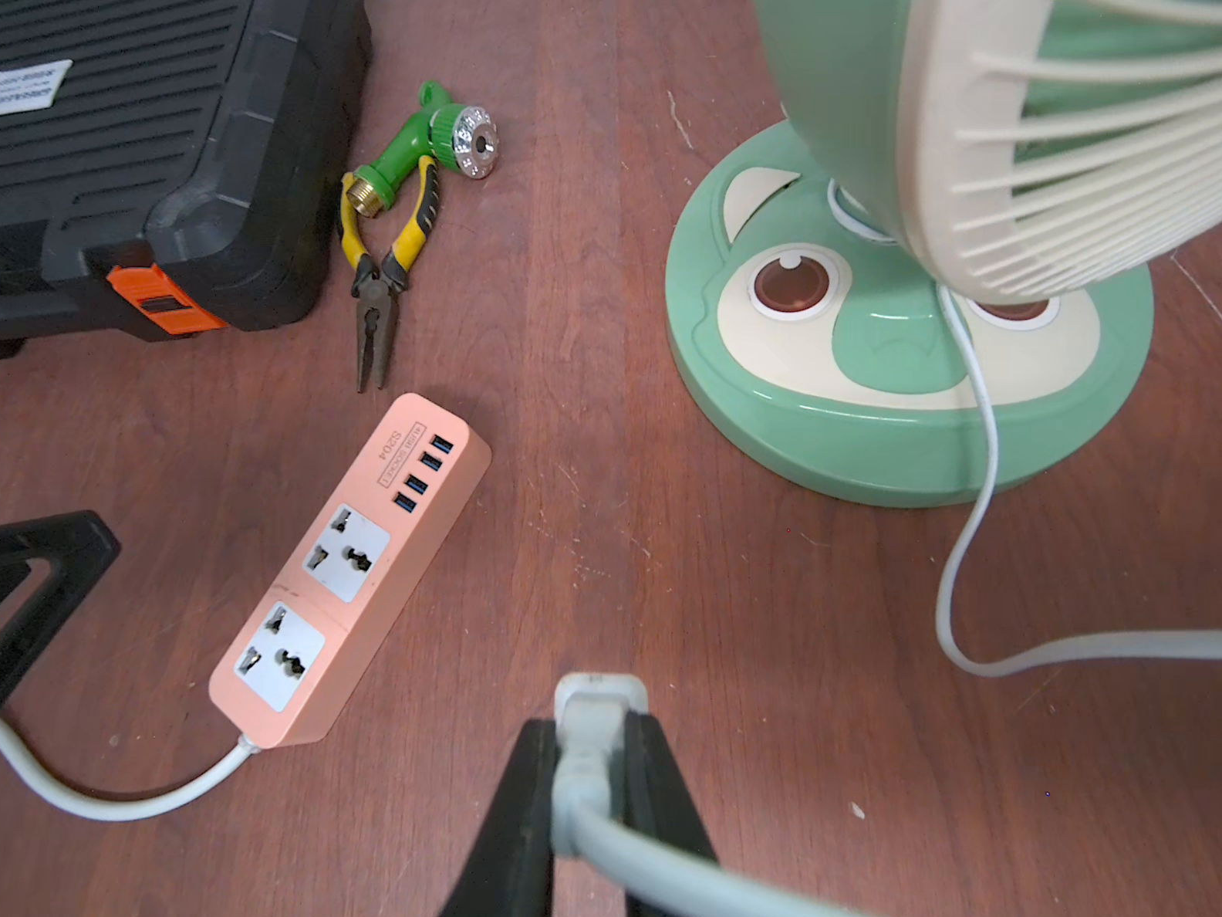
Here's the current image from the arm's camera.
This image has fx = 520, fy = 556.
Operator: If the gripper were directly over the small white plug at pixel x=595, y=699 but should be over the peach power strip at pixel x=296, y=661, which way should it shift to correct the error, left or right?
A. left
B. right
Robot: A. left
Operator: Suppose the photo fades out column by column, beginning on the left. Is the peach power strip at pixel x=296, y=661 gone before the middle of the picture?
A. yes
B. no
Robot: A. yes
